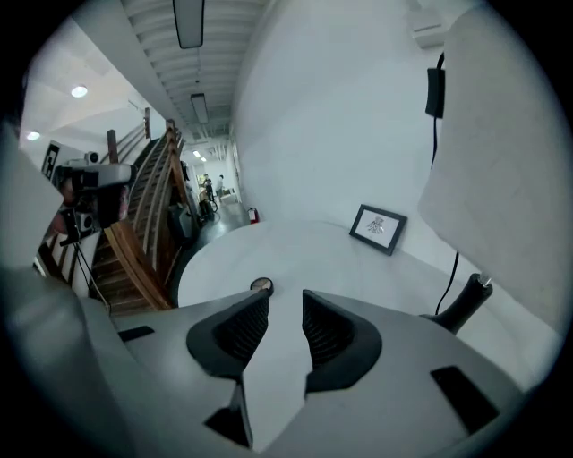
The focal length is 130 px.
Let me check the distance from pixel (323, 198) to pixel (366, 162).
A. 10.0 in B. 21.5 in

A.

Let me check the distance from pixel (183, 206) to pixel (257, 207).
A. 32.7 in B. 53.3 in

B.

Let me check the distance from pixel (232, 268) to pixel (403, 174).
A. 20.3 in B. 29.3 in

A.

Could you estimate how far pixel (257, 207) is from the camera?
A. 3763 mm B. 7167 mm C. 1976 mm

C.

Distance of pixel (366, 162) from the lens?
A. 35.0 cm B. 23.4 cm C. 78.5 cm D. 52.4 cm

A.

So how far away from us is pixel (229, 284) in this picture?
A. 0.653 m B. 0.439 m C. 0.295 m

C.

